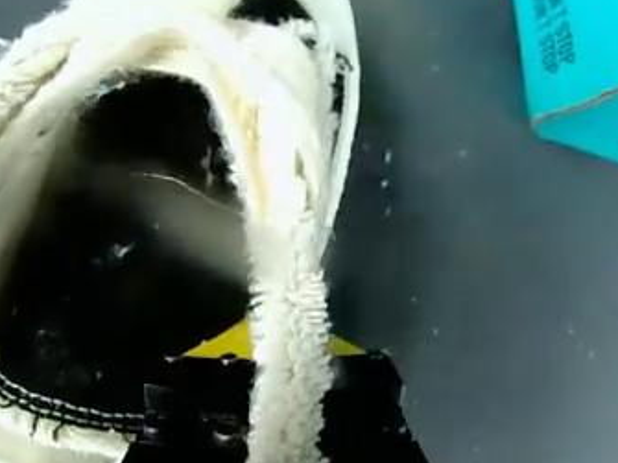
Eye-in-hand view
1. Compute the depth of pixel x=506, y=63 in camera coordinates.
Somewhere near 6.4 inches.
2. Pixel x=358, y=170 is how far from the camera?
Close to 5.9 inches.
3. what is distance of pixel x=497, y=218 to the camera
I'd estimate 6.3 inches.
4. Please tell me the depth of pixel x=524, y=296 as seen from the camera.
The depth is 6.5 inches.
5. What's the straight distance from pixel x=358, y=170 over to pixel x=524, y=296?
approx 4.0 inches
6. Camera distance of pixel x=360, y=299?
Depth: 5.9 inches.
